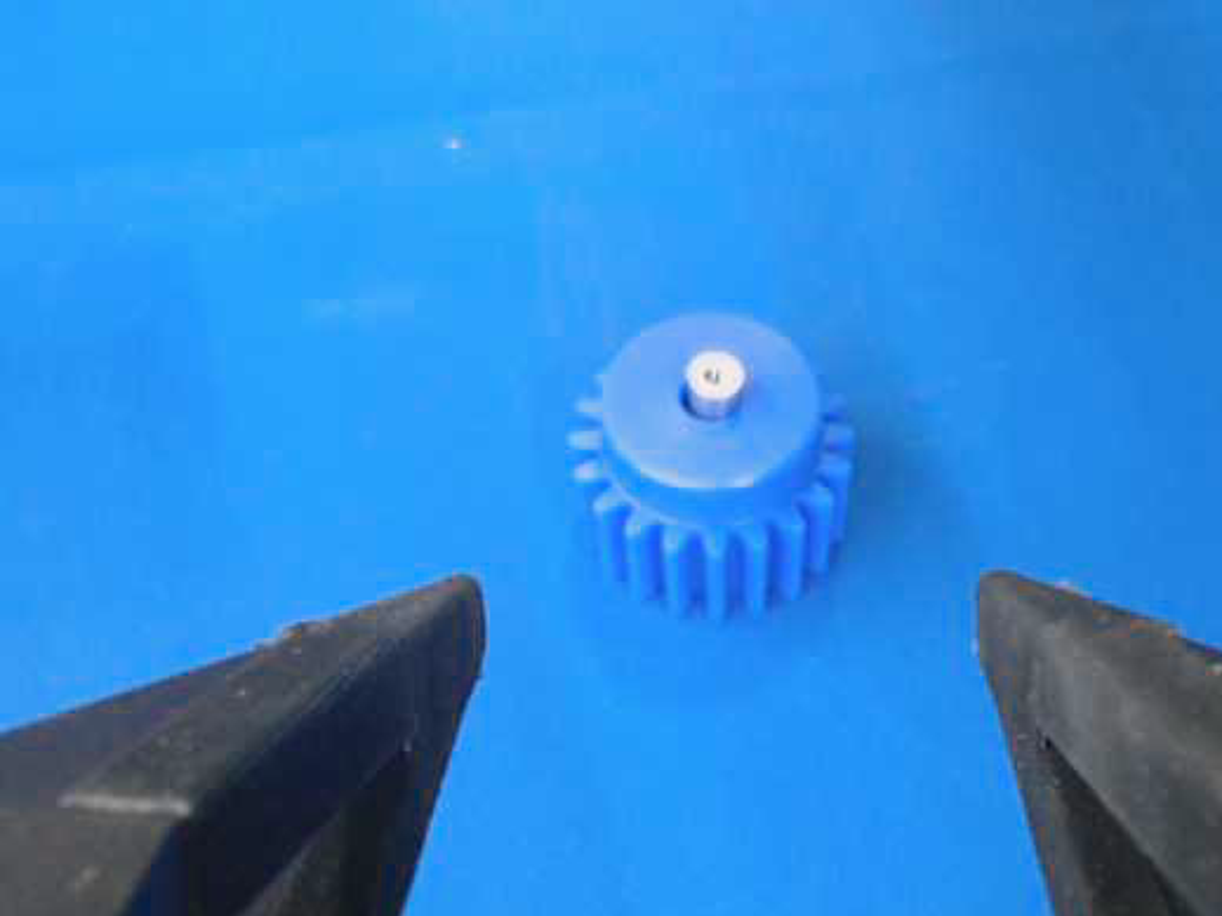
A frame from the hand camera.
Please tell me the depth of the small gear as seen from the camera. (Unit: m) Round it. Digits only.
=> 0.32
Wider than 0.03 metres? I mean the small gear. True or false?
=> true
